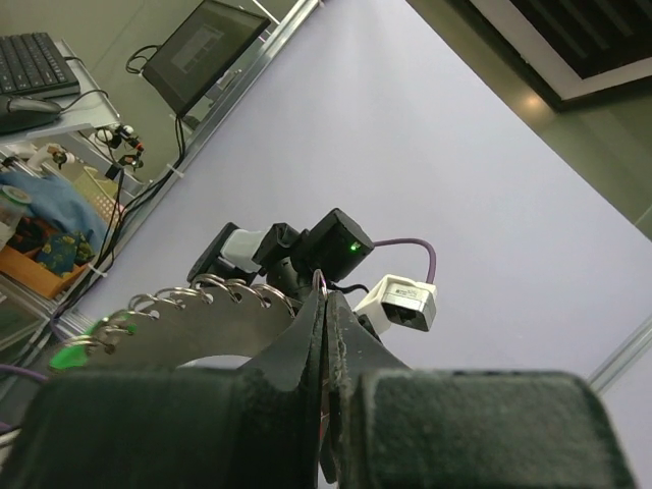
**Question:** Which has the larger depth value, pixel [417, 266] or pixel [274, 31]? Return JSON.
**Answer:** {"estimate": "pixel [417, 266]"}

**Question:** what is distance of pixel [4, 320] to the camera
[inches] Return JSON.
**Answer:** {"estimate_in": 41.7}

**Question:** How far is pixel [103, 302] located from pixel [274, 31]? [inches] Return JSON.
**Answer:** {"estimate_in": 25.4}

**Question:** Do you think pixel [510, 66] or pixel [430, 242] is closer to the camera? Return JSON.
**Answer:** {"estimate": "pixel [430, 242]"}

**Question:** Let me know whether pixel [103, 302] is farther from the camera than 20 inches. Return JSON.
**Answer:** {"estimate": true}

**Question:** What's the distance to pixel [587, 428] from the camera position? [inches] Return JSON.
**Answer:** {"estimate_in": 1.2}

